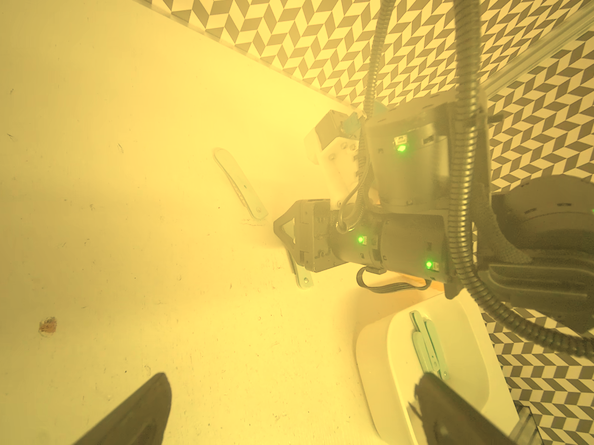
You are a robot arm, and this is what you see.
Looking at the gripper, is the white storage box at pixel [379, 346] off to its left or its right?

Right

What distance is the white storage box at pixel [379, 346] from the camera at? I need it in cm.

31.3 cm

